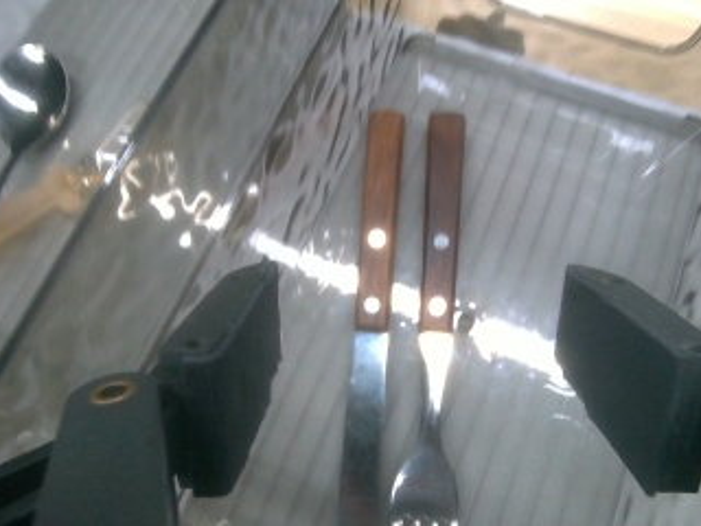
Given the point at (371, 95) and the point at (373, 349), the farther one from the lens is the point at (371, 95).
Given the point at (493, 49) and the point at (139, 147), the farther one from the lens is the point at (493, 49).
